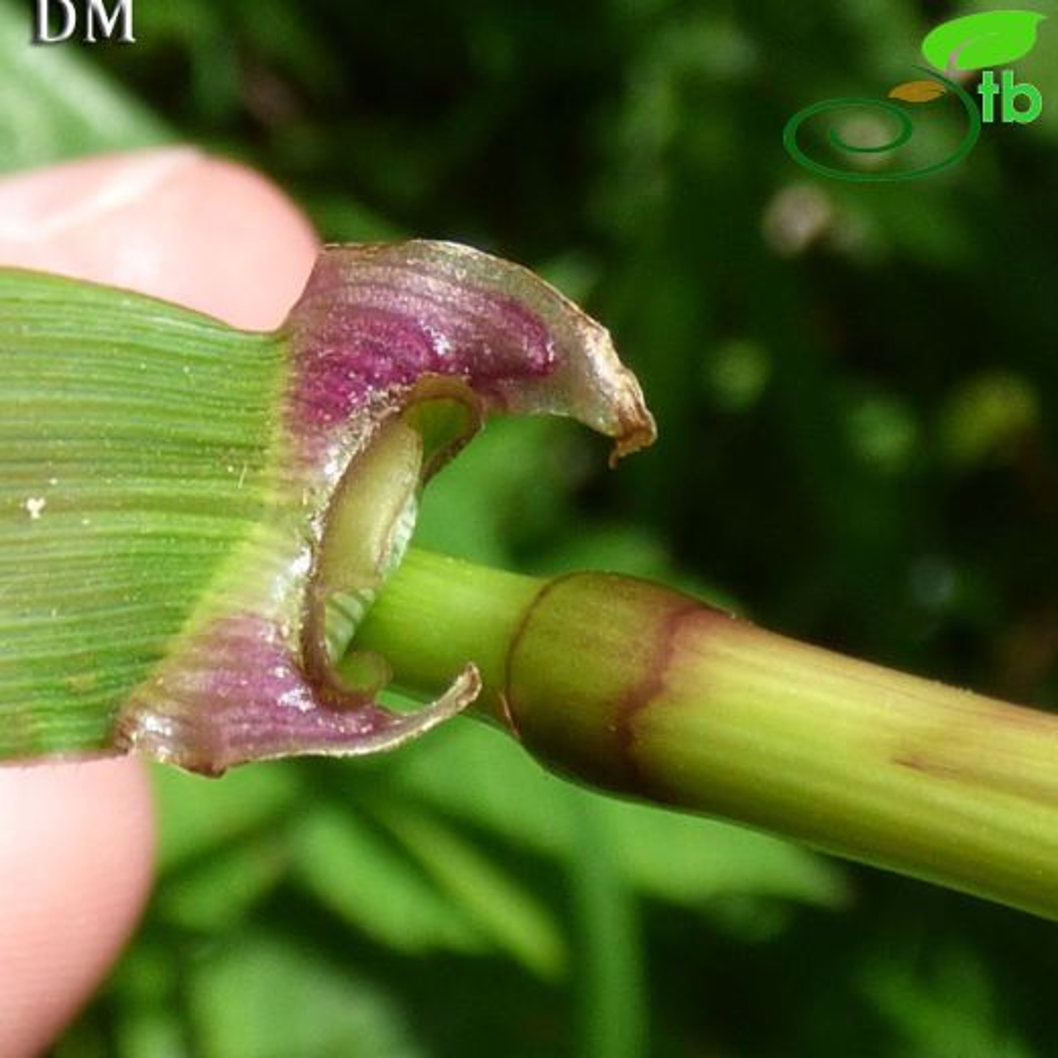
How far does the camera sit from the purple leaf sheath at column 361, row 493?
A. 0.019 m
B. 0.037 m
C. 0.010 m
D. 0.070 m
D.
